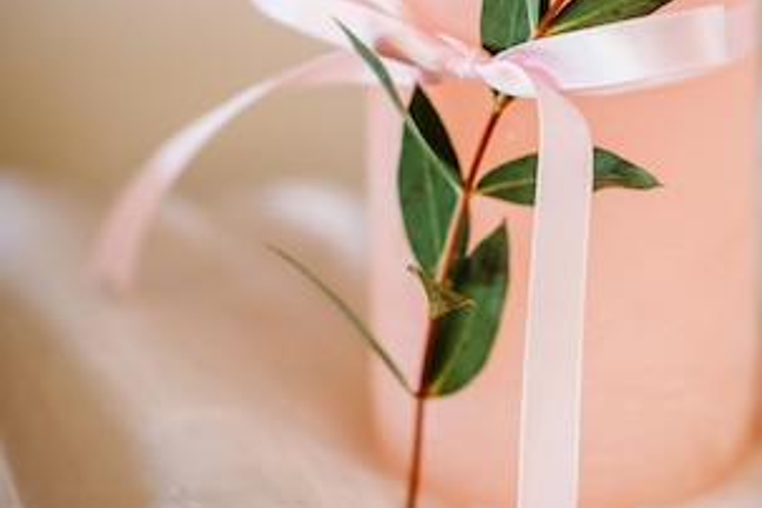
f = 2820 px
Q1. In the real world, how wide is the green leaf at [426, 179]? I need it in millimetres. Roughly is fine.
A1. 11

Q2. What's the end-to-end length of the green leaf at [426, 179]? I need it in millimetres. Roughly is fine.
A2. 31

